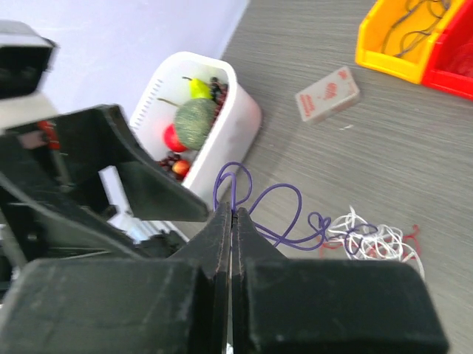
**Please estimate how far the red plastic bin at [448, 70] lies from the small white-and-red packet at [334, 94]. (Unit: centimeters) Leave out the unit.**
17.5

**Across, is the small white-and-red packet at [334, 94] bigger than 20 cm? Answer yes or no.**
No

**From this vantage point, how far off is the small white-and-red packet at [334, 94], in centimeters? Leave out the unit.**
53.4

